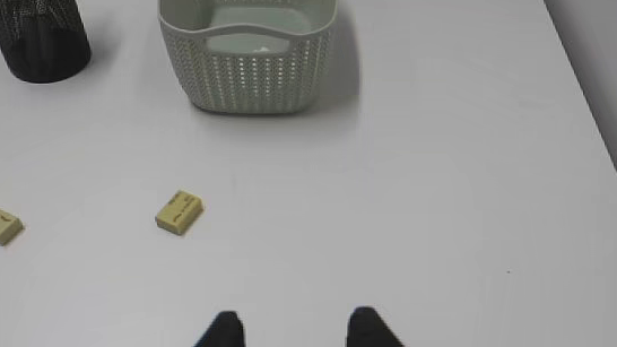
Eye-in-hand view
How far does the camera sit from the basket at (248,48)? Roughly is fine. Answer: 47 cm
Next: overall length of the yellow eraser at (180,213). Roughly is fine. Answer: 3 cm
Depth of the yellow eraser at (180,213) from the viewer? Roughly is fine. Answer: 41 cm
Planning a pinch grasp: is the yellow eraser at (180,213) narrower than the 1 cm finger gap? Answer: No
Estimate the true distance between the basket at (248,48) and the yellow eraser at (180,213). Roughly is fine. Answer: 16 cm
